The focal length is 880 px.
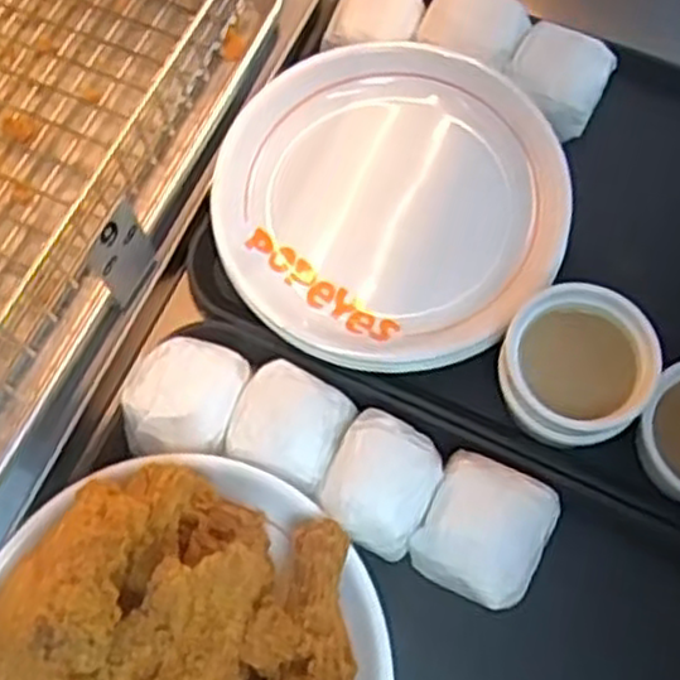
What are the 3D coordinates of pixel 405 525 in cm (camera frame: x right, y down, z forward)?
(3.5, 9.7, 49.2)

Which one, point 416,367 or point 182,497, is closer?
point 182,497

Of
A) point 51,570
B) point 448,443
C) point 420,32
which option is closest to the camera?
point 51,570

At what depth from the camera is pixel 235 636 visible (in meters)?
0.398

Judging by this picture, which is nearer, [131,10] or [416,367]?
[416,367]

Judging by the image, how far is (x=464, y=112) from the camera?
0.578 m

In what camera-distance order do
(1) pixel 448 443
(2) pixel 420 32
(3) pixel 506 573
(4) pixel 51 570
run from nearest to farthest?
(4) pixel 51 570 → (3) pixel 506 573 → (1) pixel 448 443 → (2) pixel 420 32

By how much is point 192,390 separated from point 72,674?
171 mm

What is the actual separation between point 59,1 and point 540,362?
1.372 ft

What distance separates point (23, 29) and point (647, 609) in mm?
548

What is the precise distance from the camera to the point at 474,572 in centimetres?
48.3

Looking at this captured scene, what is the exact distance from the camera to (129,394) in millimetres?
519

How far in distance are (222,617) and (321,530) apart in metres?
0.077

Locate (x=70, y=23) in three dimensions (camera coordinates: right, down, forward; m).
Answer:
(-0.192, -0.226, 0.602)

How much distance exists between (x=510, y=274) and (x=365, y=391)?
11.4 centimetres

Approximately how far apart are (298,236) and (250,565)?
238 mm

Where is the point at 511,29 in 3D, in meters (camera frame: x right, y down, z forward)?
(0.119, -0.215, 0.589)

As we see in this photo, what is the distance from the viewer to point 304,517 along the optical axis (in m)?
0.486

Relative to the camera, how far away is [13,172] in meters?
0.580

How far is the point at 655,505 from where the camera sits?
51.0 cm

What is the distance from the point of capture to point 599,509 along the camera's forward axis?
0.515 meters

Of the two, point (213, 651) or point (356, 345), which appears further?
point (356, 345)

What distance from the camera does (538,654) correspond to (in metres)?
0.511
